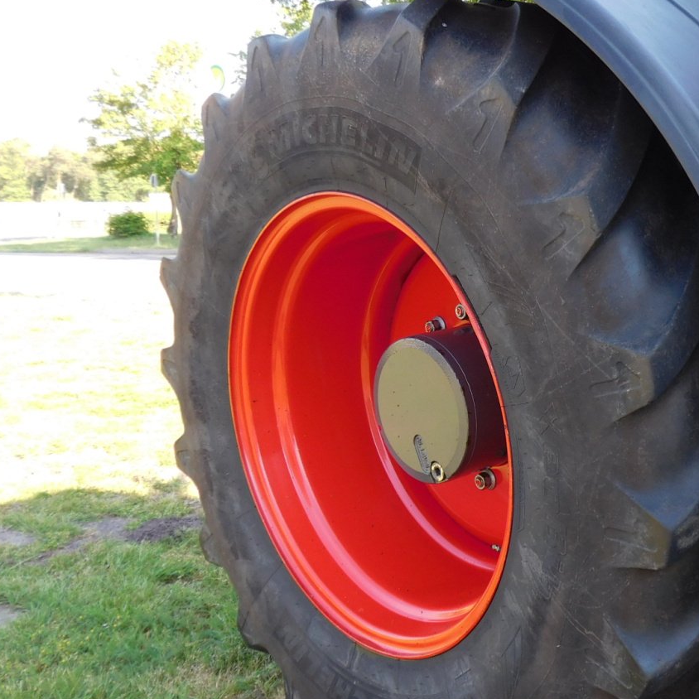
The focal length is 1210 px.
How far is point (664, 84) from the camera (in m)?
1.797
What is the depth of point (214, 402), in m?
2.873
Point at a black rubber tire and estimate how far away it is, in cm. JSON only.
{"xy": [567, 373], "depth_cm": 198.9}
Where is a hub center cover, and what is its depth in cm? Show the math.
Location: (438, 404)
Edge pixels: (426, 335), (451, 477)
Size in pixels = √((451 - 426)² + (477 - 335)²) = 144 px
Actual size ≈ 28.4 cm
Distance from the camera = focal length × actual size / size in pixels = 1210 × 28.4 / 144 = 238.6 cm
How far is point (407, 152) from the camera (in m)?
2.205
